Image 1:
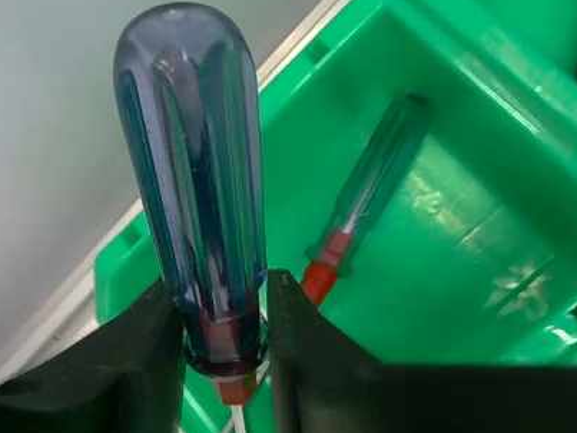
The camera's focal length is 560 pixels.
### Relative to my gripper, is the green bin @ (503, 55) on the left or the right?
right

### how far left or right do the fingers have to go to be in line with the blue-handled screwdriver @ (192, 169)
left by 3 mm

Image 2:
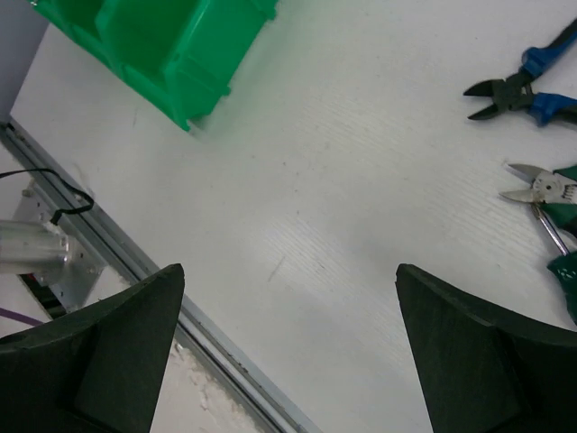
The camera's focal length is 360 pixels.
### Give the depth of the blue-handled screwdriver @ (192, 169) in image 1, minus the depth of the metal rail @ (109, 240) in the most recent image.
-339 mm

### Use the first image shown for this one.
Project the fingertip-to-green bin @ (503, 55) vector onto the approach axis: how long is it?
56 mm

